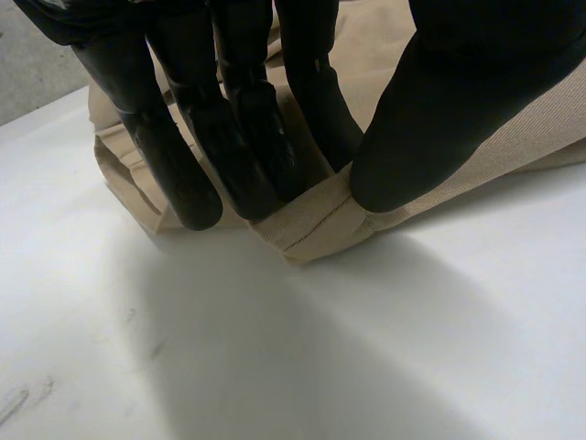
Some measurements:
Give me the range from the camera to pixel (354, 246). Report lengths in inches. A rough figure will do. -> I'd say 5 in.
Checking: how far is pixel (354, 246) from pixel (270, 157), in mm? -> roughly 45 mm
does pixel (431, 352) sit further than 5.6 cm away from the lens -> Yep
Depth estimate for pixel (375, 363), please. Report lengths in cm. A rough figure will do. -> Roughly 10 cm.
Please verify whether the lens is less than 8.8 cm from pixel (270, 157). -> Nope
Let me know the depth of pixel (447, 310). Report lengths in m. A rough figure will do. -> Somewhere near 0.11 m.
